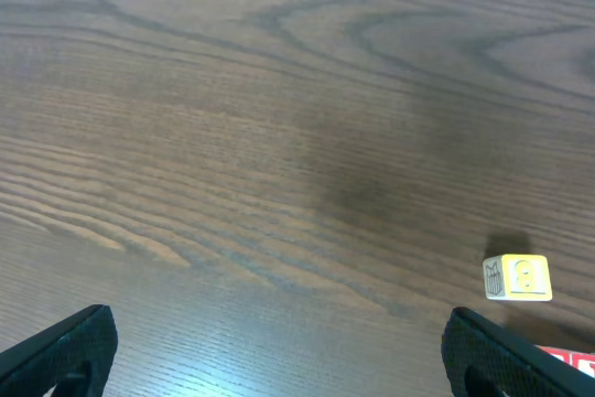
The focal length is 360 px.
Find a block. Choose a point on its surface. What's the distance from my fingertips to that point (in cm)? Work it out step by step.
Where the fingertips would meet: at (272, 325), depth ≈ 9.5 cm
Block: at (517, 274), depth ≈ 24.1 cm
Forward = object depth − fingertip depth = 24.1 − 9.5 = 14.6 cm
Right of the fingertips ≈ 16.5 cm
Down from the fingertips ≈ 1.7 cm
Straight-line distance = √(forward² + right² + down²) = √(14.6² + 16.5² + 1.7²) = 22.1 cm
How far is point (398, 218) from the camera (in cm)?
29.1
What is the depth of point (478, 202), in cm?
28.8
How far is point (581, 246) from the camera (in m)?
0.27
